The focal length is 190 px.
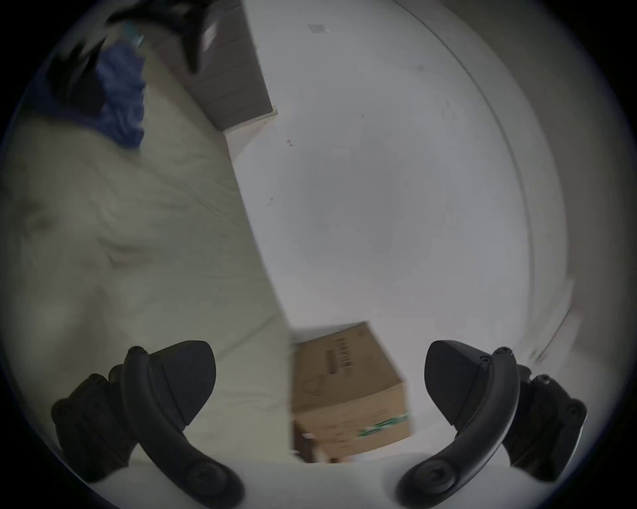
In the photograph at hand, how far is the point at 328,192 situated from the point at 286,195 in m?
0.258

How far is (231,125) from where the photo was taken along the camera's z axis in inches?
35.06

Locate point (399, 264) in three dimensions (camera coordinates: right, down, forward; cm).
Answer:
(52.6, 6.2, 114.4)

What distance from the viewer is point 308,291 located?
1141 millimetres

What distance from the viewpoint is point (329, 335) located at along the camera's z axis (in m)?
1.222

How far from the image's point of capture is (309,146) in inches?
42.38

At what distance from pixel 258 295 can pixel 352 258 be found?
0.586 m

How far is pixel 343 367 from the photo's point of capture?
857mm

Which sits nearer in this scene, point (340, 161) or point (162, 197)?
point (162, 197)

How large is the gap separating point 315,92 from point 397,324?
172.9 centimetres

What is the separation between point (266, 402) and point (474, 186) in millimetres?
1960

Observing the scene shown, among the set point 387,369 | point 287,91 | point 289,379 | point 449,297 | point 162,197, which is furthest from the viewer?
point 449,297

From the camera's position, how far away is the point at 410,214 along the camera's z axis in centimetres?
112.9

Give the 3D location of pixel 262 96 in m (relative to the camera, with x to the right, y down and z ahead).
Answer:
(-0.302, -0.859, 0.758)

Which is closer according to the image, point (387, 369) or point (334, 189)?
point (387, 369)

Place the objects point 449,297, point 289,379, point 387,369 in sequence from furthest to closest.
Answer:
point 449,297 > point 289,379 > point 387,369

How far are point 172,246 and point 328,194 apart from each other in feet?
2.992

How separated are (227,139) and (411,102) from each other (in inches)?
55.21

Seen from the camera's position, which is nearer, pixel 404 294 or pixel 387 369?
pixel 387 369

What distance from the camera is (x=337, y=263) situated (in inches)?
44.68

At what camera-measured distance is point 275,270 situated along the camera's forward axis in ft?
3.684

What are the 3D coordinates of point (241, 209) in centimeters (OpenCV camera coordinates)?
(-45.3, -26.6, 102.2)

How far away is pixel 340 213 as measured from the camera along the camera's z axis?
3.662 feet
